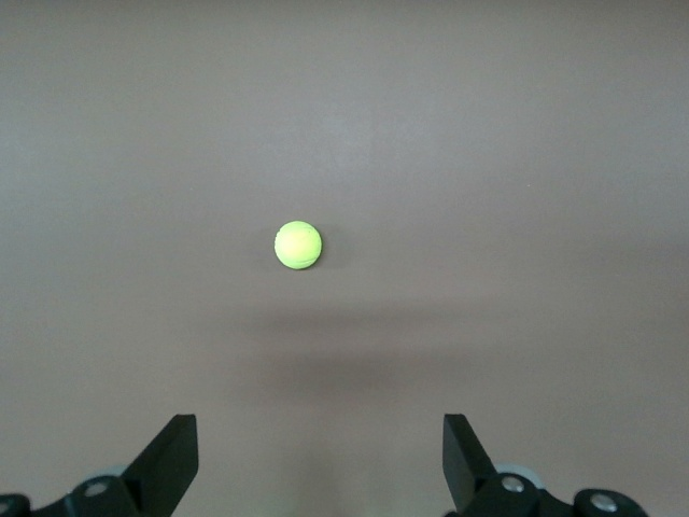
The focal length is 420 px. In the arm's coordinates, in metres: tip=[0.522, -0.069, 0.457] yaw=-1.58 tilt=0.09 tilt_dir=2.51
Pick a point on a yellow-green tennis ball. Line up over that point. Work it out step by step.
Yellow-green tennis ball: pixel (297, 239)
Where the gripper would land: (357, 255)
Error right in the image: about -0.079 m
Error up in the image: about 0.029 m
Image right, in the arm's axes = (cos(yaw), sin(yaw)) = (cos(-1.58), sin(-1.58)) = (-0.009, -1.000)
Image up, in the arm's axes = (-sin(yaw), cos(yaw)) = (1.000, -0.009)
Move = error right * image right + error up * image up = -0.079 * (-0.009, -1.000) + 0.029 * (1.000, -0.009) = (0.030, 0.079) m
New position = tip + move = (0.522, -0.069) + (0.030, 0.079) = (0.552, 0.010) m
Distance to move = sqrt(0.030^2 + 0.079^2) = 0.085 m
Lined up to begin with (within 0.02 m)? 0.085 >= 0.02, so no
